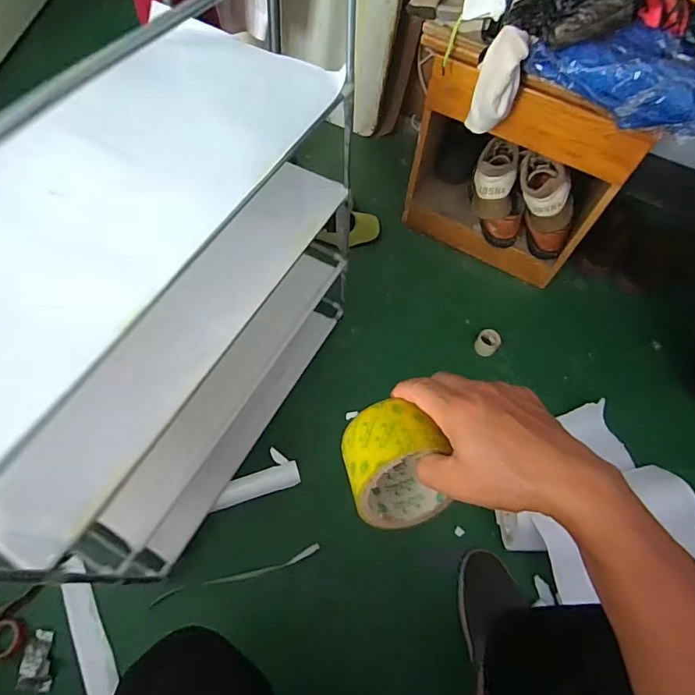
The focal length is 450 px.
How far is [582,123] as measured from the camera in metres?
0.705

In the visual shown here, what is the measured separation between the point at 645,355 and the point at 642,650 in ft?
3.430

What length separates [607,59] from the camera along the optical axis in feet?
1.732

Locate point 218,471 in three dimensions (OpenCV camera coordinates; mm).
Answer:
(-225, 211, 822)

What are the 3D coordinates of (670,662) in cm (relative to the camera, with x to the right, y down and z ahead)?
(18.7, 17.9, 27.3)

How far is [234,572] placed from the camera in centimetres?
79.1

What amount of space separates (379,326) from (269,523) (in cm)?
46.6

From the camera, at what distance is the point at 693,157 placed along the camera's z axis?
38.73 inches

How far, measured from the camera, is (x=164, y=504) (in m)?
0.639

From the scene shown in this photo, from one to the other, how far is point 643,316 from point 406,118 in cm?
87.2

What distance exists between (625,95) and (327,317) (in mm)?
628

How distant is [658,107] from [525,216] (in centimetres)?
44.6

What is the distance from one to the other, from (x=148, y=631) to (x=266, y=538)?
0.680 ft

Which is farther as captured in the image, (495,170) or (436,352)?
(436,352)

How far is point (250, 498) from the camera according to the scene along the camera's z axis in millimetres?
830

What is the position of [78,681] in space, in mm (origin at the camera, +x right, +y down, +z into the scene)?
(-392, 482, 727)

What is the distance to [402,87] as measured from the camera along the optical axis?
1.227m

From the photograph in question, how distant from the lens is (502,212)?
3.186 feet

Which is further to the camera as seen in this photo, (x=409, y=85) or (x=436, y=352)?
(x=409, y=85)

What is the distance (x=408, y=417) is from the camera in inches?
15.01

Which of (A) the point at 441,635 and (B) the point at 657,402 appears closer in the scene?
(A) the point at 441,635

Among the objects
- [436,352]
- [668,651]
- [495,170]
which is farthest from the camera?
[436,352]

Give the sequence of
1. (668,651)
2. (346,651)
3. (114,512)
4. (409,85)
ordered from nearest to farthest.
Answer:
(668,651), (114,512), (346,651), (409,85)
